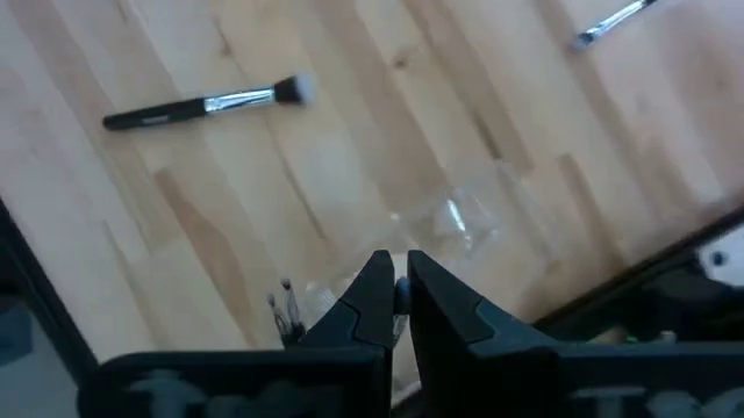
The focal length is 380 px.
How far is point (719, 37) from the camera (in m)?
0.27
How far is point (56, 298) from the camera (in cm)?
25.8
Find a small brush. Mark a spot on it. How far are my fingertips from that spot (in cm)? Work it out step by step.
Where the fingertips would meet: at (407, 271), depth ≈ 10.9 cm
Small brush: at (293, 92), depth ≈ 25.0 cm
Ahead = object depth − fingertip depth = 25.0 − 10.9 = 14.1 cm
Right of the fingertips ≈ -6.1 cm
Down from the fingertips ≈ -9.4 cm
Distance = √(ahead² + right² + down²) = √(14.1² + (-6.1)² + (-9.4)²) = 18.0 cm
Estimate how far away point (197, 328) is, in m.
0.26
